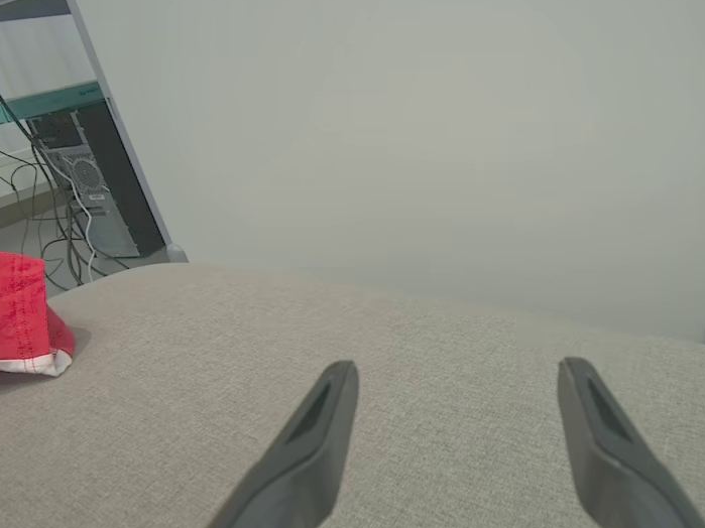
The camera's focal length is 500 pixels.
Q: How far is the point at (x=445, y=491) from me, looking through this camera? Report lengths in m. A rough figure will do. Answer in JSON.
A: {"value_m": 0.20}
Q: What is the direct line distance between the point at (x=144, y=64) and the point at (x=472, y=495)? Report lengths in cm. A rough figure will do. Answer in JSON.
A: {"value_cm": 86}
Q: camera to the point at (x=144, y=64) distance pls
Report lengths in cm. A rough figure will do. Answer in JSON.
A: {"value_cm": 87}
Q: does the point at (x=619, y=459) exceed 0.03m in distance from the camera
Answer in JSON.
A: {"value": true}
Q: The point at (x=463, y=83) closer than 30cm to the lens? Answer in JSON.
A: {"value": false}
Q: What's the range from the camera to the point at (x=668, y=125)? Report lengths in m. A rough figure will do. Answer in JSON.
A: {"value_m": 0.46}
